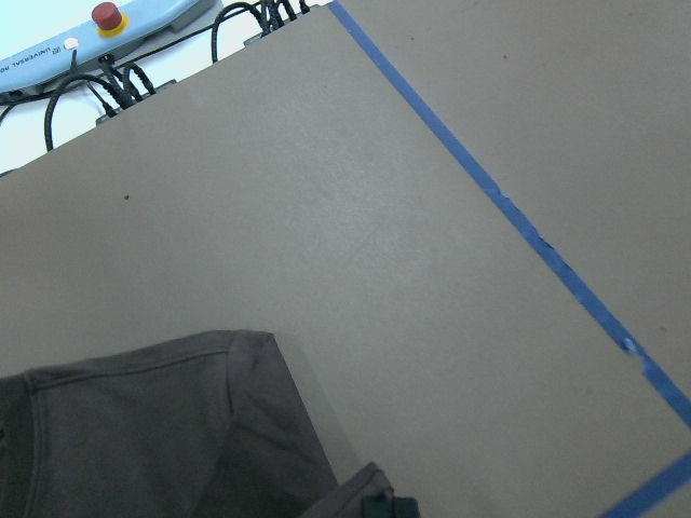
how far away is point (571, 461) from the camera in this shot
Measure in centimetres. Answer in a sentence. Point (571, 461) is at a depth of 25.4 cm.
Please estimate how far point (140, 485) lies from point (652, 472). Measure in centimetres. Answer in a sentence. The distance separating point (140, 485) and point (652, 472) is roughly 26.7 cm.
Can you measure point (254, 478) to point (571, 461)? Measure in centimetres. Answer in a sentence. The estimated distance from point (571, 461) to point (254, 478) is 16.5 cm.
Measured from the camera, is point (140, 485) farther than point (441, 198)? No.
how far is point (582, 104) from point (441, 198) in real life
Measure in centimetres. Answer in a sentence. Point (582, 104) lies at a distance from point (441, 198) of about 12.3 cm.
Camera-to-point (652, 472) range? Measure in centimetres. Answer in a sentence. In this image, the depth of point (652, 472) is roughly 24.7 cm.
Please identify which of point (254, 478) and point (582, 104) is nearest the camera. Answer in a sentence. Comparing how far point (254, 478) and point (582, 104) are from the camera, the nearer is point (254, 478).
